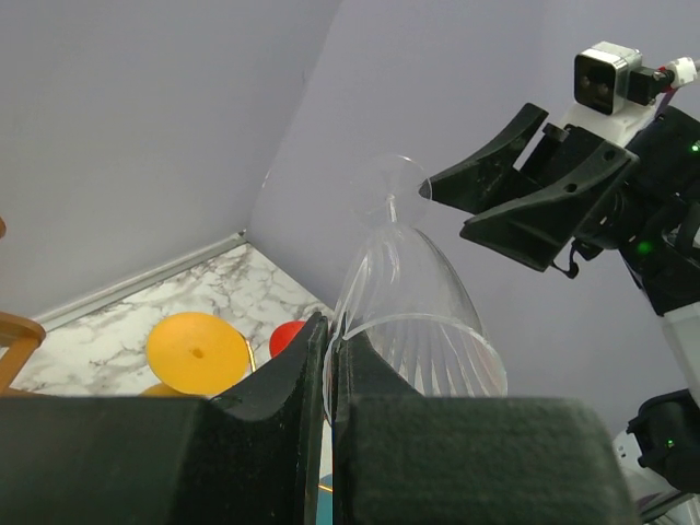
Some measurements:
Q: Estimate the distance between the camera and point (x=662, y=321). No need to be exact.
A: Close to 41 centimeters.
Q: I want to know how far point (x=550, y=170) is from the camera. No need to be exact.
A: Roughly 34 centimeters.
Q: What is the depth value of point (x=581, y=48)? No need to be exact.
A: I'd say 66 centimeters.
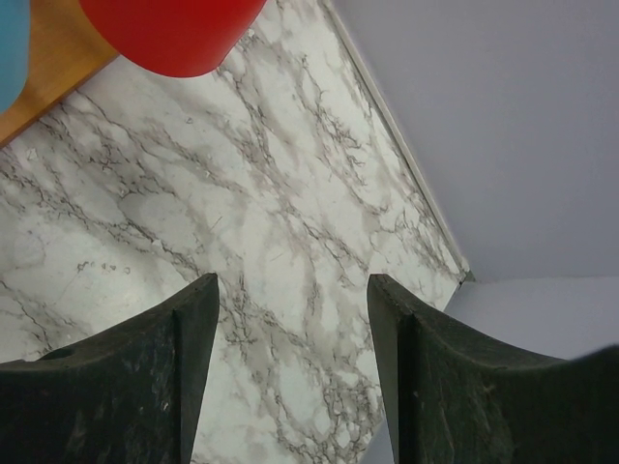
Q: Estimate the distance between the camera and point (x=384, y=107). No need to be exact.
A: Close to 61 centimeters.
Q: I want to know how far point (x=330, y=206) is from the camera. No need to be exact.
A: Roughly 51 centimeters.
Q: What is the depth value of point (x=325, y=74)? No need to be exact.
A: I'd say 54 centimeters.
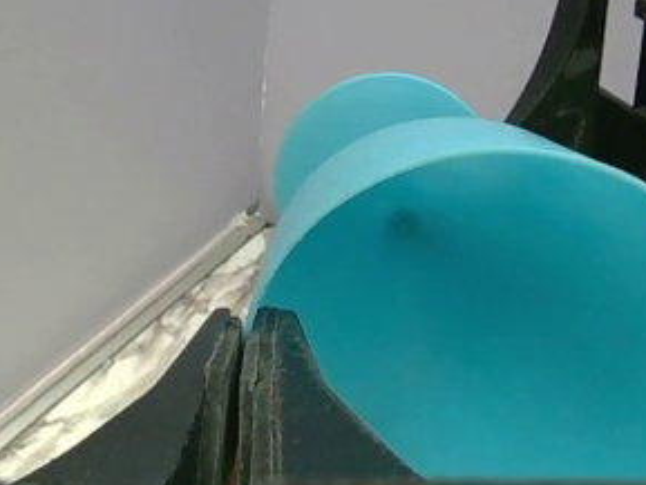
Q: Estimate the distance between the camera and point (x=206, y=430). No need to be exact.
A: Close to 9 centimeters.
Q: I want to know how far point (x=81, y=410) is from the camera. No need to be exact.
A: Roughly 81 centimeters.
Q: What is the depth value of point (x=130, y=226)? No need to be exact.
A: I'd say 87 centimeters.
